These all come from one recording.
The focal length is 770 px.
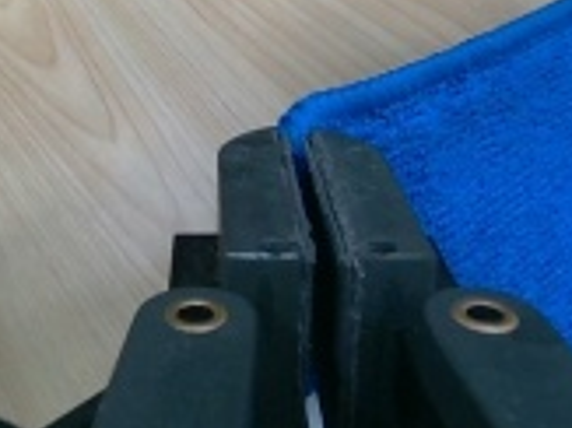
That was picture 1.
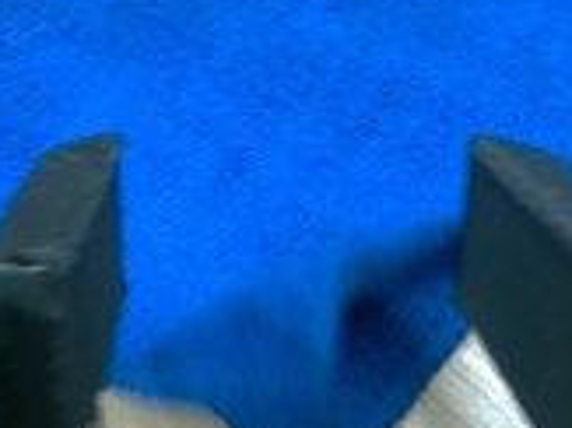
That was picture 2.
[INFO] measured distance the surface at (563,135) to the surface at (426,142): 2.4 cm
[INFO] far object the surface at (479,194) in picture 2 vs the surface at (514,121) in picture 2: the surface at (514,121) in picture 2
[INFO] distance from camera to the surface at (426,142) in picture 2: 14.7 cm
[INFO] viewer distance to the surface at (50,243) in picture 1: 21.1 cm
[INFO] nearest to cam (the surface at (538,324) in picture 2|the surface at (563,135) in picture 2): the surface at (538,324) in picture 2
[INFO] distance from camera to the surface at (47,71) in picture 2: 16.2 cm
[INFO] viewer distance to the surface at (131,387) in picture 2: 12.6 cm
